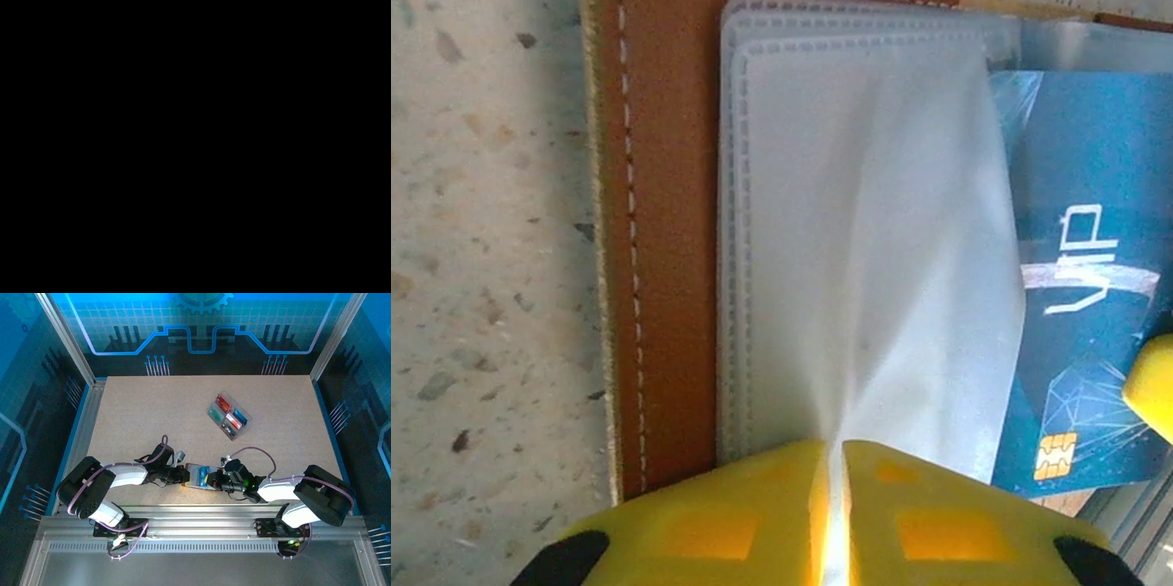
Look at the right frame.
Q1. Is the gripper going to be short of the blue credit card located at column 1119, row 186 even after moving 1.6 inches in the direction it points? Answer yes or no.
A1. No.

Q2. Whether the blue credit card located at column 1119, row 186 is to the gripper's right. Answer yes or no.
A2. Yes.

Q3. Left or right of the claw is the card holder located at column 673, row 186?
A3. My answer: left.

